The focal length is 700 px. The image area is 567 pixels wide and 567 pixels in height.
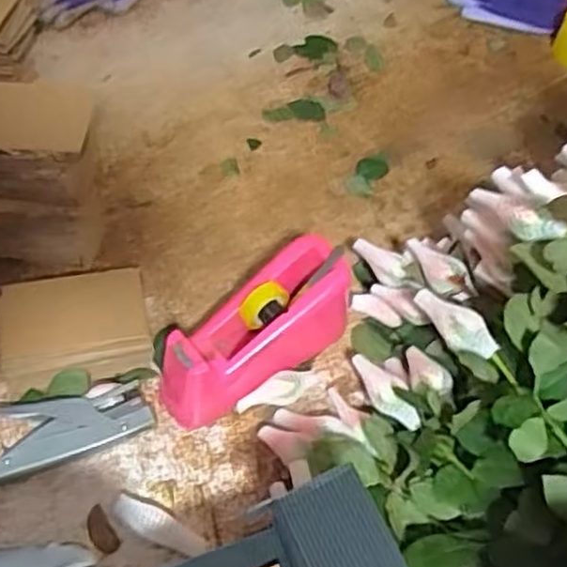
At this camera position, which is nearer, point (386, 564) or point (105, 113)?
point (386, 564)

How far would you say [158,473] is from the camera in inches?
25.74

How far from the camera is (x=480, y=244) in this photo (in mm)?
632

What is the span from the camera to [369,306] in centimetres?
72.8

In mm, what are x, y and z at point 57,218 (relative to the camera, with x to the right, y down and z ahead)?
(-226, -65, 686)

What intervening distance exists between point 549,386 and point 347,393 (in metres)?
0.207

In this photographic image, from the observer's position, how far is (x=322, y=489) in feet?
1.555

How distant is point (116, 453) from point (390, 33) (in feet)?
2.184

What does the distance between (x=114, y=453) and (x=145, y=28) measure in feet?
1.973

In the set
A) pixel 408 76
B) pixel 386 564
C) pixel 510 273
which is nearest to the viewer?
pixel 386 564

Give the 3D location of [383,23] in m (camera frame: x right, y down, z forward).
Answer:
(0.138, -0.360, 0.972)

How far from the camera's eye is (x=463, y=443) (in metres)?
0.611

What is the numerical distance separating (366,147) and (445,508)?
44.0cm

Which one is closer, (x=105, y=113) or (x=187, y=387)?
(x=187, y=387)

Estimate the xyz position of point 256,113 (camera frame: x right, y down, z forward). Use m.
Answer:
(-0.034, -0.215, 0.878)

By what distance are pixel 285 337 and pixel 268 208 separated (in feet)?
0.652

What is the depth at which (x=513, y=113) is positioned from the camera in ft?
2.983

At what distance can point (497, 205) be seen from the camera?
0.554 metres

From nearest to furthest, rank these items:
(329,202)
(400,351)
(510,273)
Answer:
(510,273) → (400,351) → (329,202)

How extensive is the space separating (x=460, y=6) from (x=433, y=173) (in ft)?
0.995

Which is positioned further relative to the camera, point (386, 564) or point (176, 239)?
point (176, 239)

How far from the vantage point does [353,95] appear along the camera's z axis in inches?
35.75

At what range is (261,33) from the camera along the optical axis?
3.107 ft
